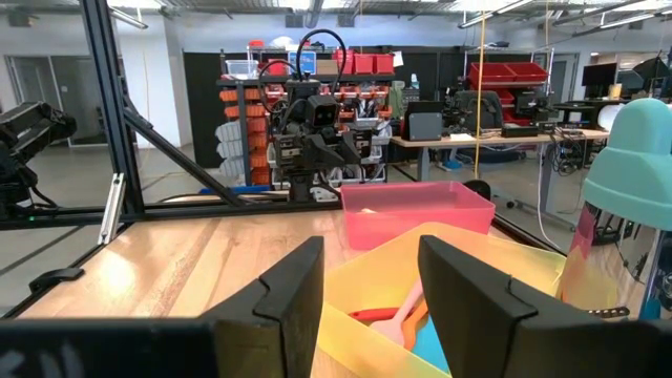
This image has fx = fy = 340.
How far is the surface at x=534, y=74 from me, looking through this camera? No need to be exact. 458 centimeters
how far is it the surface at x=654, y=207 to the surface at x=534, y=74
No need to be exact. 530 centimeters
Give the depth of the surface at x=605, y=78 relative to the camera. No need to be exact. 455 centimeters
